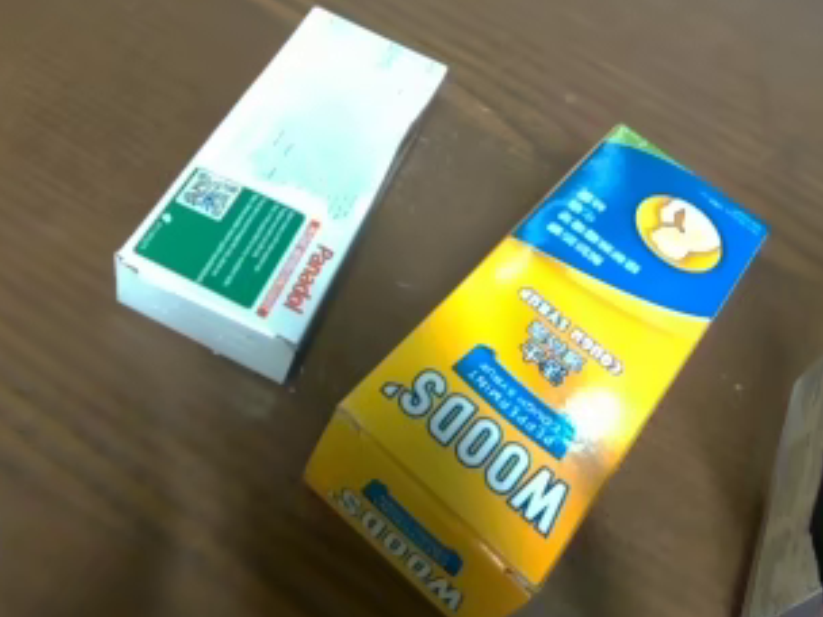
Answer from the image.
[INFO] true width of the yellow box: 5.5 cm.
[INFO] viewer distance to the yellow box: 19.8 cm.
